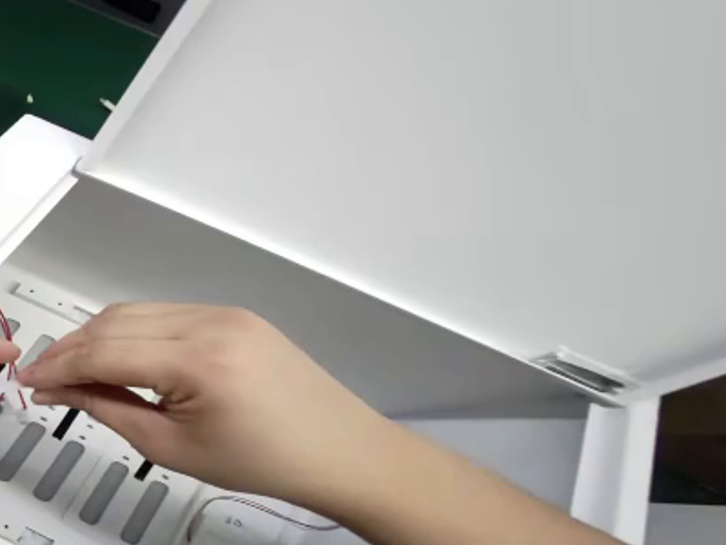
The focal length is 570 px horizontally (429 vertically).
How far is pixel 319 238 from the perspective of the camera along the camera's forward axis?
387 millimetres

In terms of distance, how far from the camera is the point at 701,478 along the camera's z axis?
0.871 m

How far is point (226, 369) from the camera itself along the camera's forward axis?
183mm

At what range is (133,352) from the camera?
0.186 meters

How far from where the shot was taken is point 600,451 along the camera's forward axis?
437 mm
